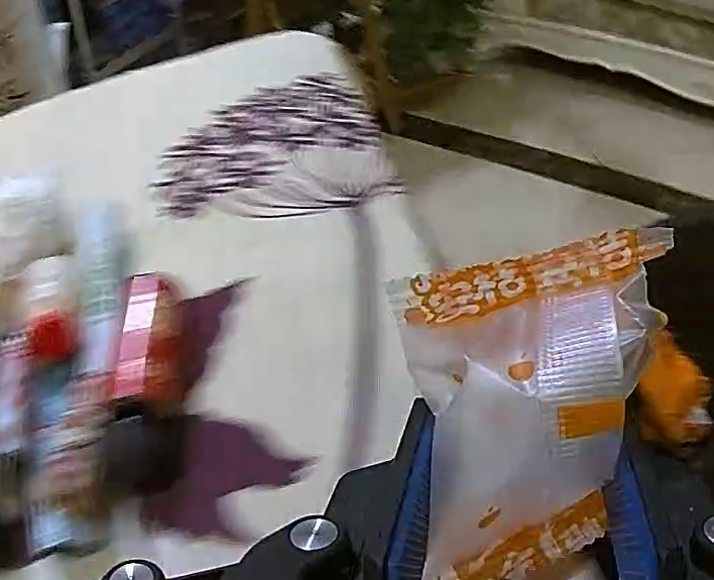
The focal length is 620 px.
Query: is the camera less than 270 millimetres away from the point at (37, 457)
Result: Yep
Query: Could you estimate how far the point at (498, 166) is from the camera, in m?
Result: The camera is 1.300 metres from the point at (498, 166).
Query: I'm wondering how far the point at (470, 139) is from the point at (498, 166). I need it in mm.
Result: Straight line: 126 millimetres.
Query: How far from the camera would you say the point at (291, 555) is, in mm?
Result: It's about 78 millimetres away.
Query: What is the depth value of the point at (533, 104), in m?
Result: The point at (533, 104) sits about 1.464 metres away.
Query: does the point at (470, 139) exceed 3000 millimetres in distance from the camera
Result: Nope
